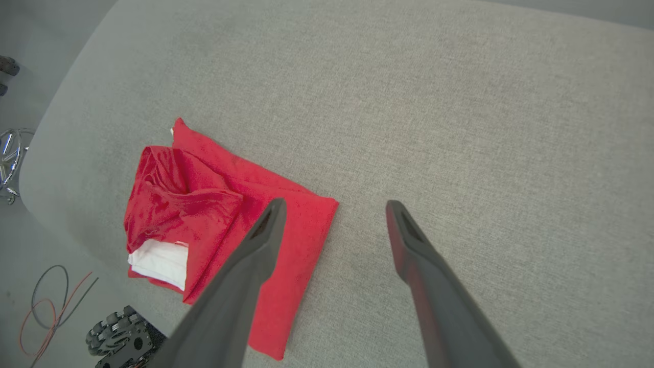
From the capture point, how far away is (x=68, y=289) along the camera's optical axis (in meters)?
0.91

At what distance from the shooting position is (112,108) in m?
0.38

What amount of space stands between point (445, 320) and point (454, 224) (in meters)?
0.18

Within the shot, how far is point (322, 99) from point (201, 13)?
0.903 ft

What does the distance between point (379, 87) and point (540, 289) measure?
230mm

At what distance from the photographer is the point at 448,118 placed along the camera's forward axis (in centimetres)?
24.1

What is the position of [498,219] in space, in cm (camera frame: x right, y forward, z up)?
(14.6, 20.9, -3.1)

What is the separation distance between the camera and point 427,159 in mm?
235

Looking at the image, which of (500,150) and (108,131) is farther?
(108,131)

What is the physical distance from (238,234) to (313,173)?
96mm

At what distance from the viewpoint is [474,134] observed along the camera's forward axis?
9.10 inches

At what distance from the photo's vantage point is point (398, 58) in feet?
0.90

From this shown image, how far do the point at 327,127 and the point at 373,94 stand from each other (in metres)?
0.06

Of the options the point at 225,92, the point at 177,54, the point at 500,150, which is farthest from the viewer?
the point at 177,54

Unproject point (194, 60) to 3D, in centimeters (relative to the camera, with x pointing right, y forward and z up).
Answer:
(-18.5, 35.1, 17.4)

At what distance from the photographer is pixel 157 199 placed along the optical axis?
0.25 m

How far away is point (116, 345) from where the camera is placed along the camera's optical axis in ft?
1.71

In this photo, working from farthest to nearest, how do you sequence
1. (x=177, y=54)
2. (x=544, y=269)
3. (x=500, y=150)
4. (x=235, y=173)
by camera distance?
(x=177, y=54) → (x=235, y=173) → (x=500, y=150) → (x=544, y=269)

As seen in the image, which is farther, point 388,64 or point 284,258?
point 388,64

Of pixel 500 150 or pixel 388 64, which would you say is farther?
pixel 388 64

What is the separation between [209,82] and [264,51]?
0.279 ft

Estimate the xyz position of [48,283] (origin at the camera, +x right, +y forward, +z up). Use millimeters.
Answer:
(-1111, 948, -404)

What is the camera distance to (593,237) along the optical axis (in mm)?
189
